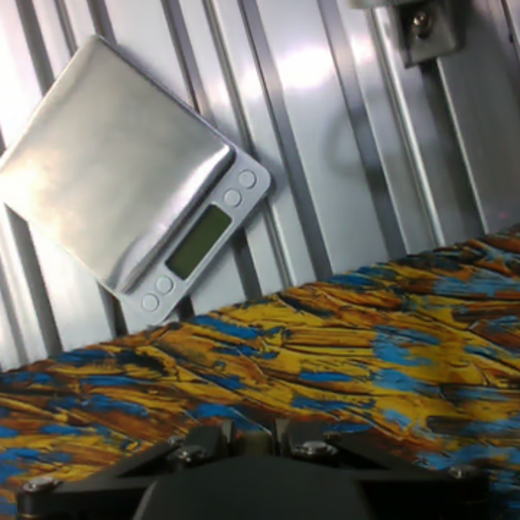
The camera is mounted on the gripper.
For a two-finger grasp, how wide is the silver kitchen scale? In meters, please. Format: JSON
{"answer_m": 0.122}

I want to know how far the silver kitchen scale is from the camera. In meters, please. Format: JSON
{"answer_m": 0.342}

